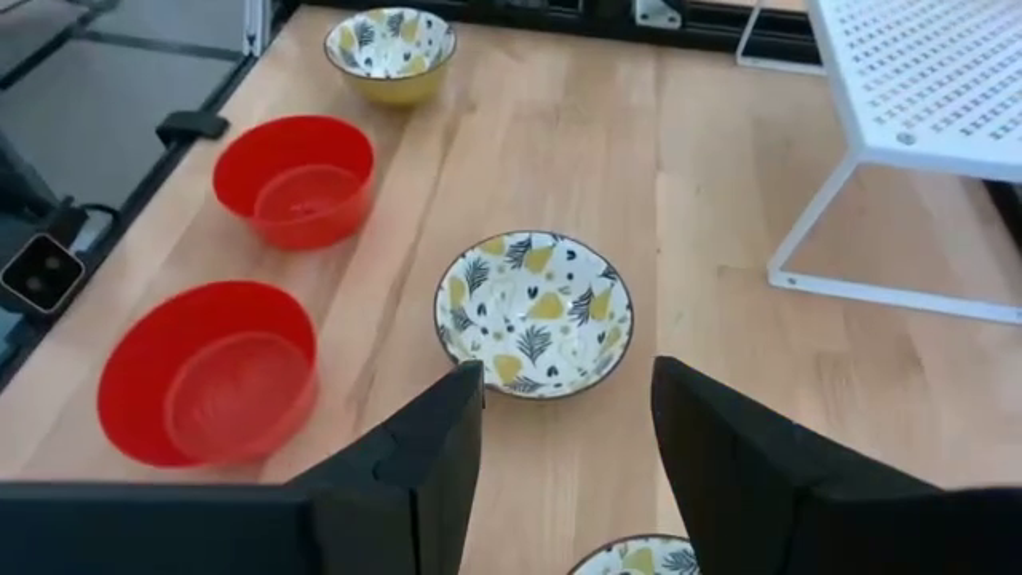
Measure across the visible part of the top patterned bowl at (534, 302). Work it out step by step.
Physical size ≈ 12.2 cm
Edge pixels: (435, 315), (633, 315)
Size in the image = 633 - 435 = 198 px
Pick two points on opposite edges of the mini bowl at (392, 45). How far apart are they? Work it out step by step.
Physical size ≈ 11.5 cm
Edge pixels: (328, 56), (451, 56)
Size in the image = 451 - 328 = 123 px
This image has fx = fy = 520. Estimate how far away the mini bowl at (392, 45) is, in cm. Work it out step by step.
Depth = focal length · physical size / size in the image = 520 · 11.5 / 123 = 48.6 cm
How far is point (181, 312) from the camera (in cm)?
32.5
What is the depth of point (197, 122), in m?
0.481
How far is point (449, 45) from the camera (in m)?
0.499
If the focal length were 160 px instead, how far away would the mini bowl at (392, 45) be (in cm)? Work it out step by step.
Depth = focal length · physical size / size in the image = 160 · 11.5 / 123 = 15.0 cm
